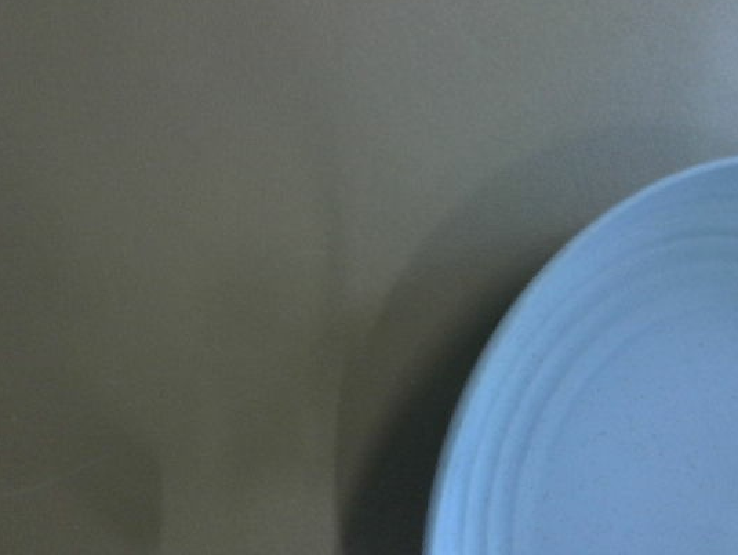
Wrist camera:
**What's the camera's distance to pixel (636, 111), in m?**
Estimated at 0.202 metres.

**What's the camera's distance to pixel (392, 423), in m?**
Estimated at 0.178 metres.

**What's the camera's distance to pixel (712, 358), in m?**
Estimated at 0.207 metres.

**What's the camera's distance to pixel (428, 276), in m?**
Estimated at 0.182 metres.

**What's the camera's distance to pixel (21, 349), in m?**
Estimated at 0.153 metres.

